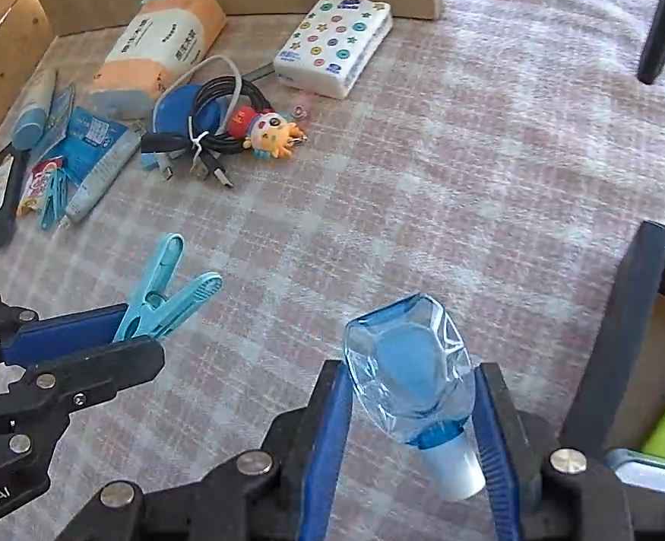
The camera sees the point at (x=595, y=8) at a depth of 22.6 centimeters.
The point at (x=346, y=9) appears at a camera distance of 26.0 centimeters.
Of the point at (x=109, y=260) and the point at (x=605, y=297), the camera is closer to the point at (x=605, y=297).
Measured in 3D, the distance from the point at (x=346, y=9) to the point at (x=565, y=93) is 14.4 centimeters.
